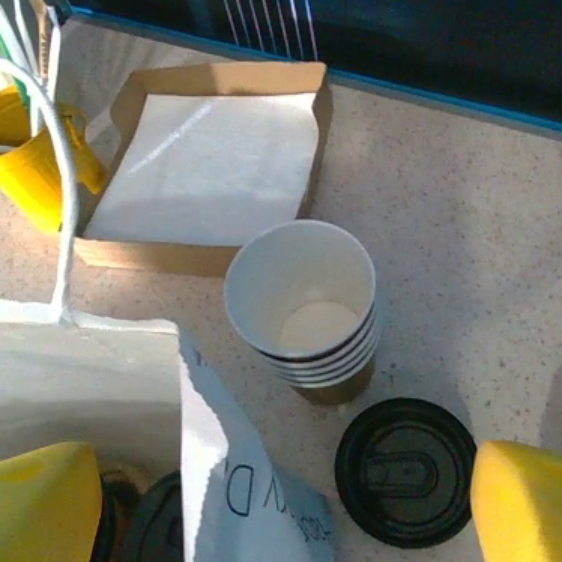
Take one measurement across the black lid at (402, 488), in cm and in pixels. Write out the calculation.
Actual span ≈ 8.8 cm
Opposite edges: (397, 545), (410, 399)
Span in the image = sqrt((410 - 397)^2 + (545 - 399)^2) = 147 px
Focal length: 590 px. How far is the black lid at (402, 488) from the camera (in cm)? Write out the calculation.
Distance = focal length * actual span / span in the image = 590 * 8.8 / 147 = 35.3 cm
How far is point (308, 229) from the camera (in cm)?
35.5
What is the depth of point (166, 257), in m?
0.506
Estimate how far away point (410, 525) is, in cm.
36.2
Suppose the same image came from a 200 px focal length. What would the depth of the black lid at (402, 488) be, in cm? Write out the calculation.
Distance = focal length * actual span / span in the image = 200 * 8.8 / 147 = 12.0 cm
